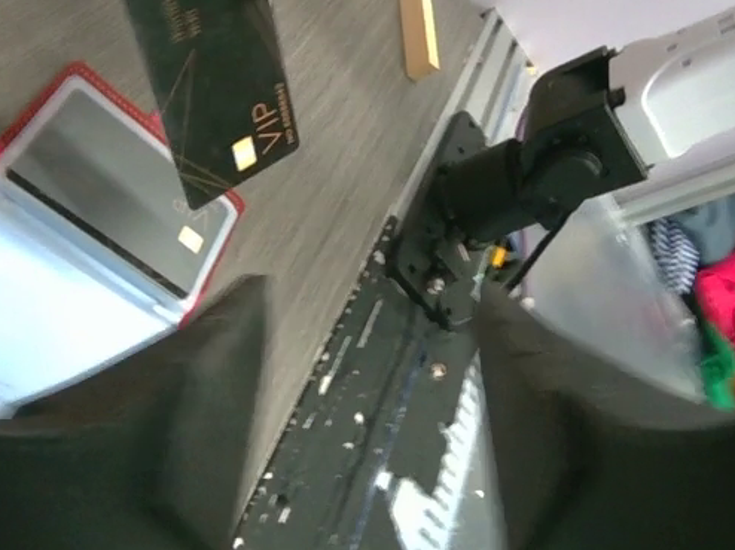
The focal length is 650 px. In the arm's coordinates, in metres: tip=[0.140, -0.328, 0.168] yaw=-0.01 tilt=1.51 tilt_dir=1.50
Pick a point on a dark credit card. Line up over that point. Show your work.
Dark credit card: pixel (201, 21)
Where the gripper would land: (88, 427)
Gap right in the image ≈ -0.038 m (measured parallel to the ground, though from here the point appears right of the landing spot)
Gap up in the image ≈ 0.099 m
Image right, in the arm's axes = (cos(yaw), sin(yaw)) = (cos(-0.01), sin(-0.01)) = (1.000, -0.010)
Image up, in the arm's axes = (-sin(yaw), cos(yaw)) = (0.010, 1.000)
Move = gap right × image right + gap up × image up = -0.038 × (1.000, -0.010) + 0.099 × (0.010, 1.000) = (-0.037, 0.099) m
Target = tip + move = (0.140, -0.328) + (-0.037, 0.099) = (0.103, -0.229) m
Length of the move = √((-0.037)² + 0.099²) = 0.106 m
Already lined up (within 0.02 m)? 0.106 ≥ 0.02, so no
